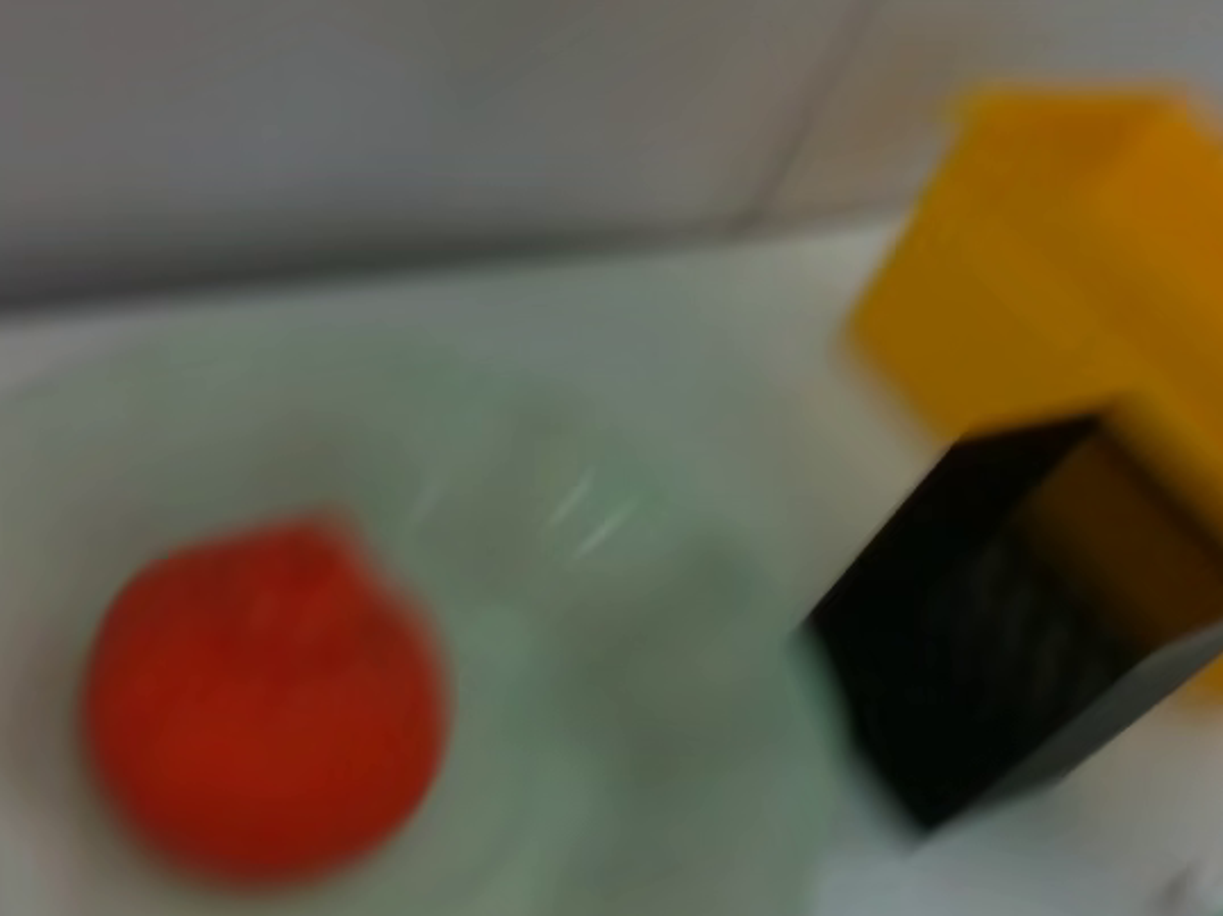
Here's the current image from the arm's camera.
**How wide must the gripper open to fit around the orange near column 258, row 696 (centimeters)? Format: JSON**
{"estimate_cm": 7.6}

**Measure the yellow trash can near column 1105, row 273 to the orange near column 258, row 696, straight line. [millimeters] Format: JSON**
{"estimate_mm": 316}

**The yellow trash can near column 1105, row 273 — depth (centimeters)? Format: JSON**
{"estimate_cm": 45.6}

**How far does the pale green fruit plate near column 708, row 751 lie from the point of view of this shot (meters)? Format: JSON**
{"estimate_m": 0.361}

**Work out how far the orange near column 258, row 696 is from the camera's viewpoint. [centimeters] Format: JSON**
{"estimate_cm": 27.9}

